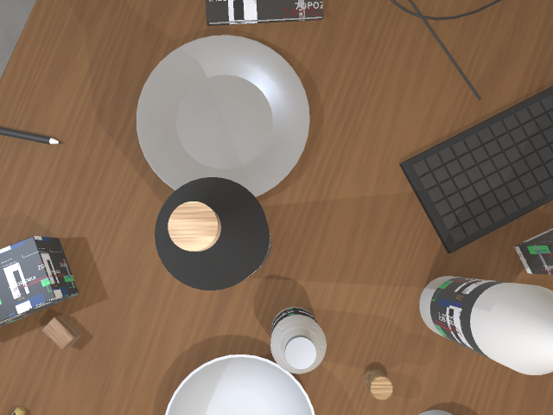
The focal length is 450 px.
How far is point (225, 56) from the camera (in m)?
0.594
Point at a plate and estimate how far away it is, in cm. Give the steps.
Pixel: (223, 114)
Endpoints: (138, 107), (309, 121)
Apparent span = sqrt((309 - 138)**2 + (121 - 107)**2) = 172 px
True span ~ 22.1 cm
Depth = focal length * true span / apparent span = 450 * 22.1 / 172 = 57.8 cm
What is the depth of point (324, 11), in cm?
61.4
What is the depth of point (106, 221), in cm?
58.1
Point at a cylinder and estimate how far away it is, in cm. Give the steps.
Pixel: (378, 384)
Endpoints: (366, 373), (389, 396)
Apparent span = sqrt((389 - 366)**2 + (396 - 373)**2) = 33 px
True span ~ 3.7 cm
Depth = focal length * true span / apparent span = 450 * 3.7 / 33 = 50.5 cm
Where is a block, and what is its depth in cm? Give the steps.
Pixel: (61, 332)
Endpoints: (50, 320), (73, 343)
Apparent span = sqrt((73 - 50)**2 + (343 - 320)**2) = 33 px
True span ~ 3.9 cm
Depth = focal length * true span / apparent span = 450 * 3.9 / 33 = 53.2 cm
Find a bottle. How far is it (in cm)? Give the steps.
Pixel: (297, 341)
Endpoints: (270, 340), (325, 340)
Apparent span = 325 - 270 = 55 px
True span ~ 5.7 cm
Depth = focal length * true span / apparent span = 450 * 5.7 / 55 = 46.6 cm
